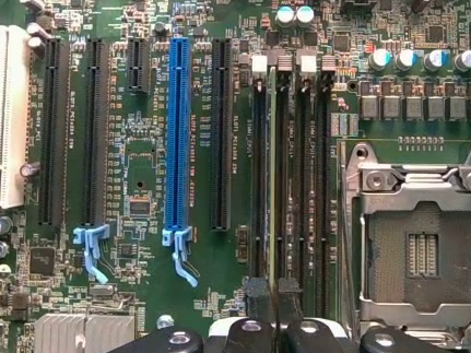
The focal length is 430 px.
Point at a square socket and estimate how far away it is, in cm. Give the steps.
Pixel: (421, 246)
Endpoints: (421, 165), (429, 329)
Apparent size = √((429 - 421)² + (329 - 165)²) = 164 px
Real size ≈ 7.5 cm
Depth = focal length × real size / apparent size = 430 × 7.5 / 164 = 19.7 cm
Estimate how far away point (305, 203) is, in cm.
20.5
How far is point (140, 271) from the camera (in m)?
0.207
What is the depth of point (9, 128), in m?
0.202
